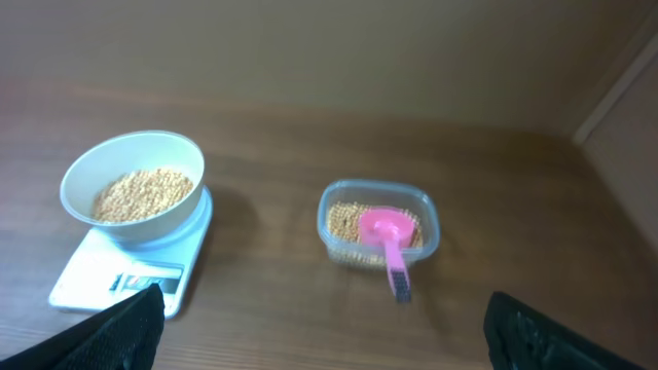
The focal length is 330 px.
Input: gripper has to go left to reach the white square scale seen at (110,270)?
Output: yes
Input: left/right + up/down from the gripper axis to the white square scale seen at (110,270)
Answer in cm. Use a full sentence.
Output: The in-plane displacement from the gripper axis to the white square scale seen at (110,270) amounts to 27.4 cm to the left and 20.2 cm down.
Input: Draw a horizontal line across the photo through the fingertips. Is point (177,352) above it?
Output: No.
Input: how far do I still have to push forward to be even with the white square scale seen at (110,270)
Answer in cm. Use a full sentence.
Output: The approach-axis offset between the TCP and the white square scale seen at (110,270) is 26.1 cm.
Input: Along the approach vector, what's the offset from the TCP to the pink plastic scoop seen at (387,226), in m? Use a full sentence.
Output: Projected onto the approach axis, the distance from the fingertips to the pink plastic scoop seen at (387,226) comes to 0.335 m.
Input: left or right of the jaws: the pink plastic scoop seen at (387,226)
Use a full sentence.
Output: In the photo, the pink plastic scoop seen at (387,226) is found to the right of the gripper.
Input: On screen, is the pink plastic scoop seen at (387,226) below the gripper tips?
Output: No.
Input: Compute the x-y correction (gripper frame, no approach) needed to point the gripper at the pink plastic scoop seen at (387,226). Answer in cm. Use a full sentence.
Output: In the gripper frame, pointing the fingers straight at the pink plastic scoop seen at (387,226) calls for a shift of 8.5 cm to the right and 18.0 cm down.
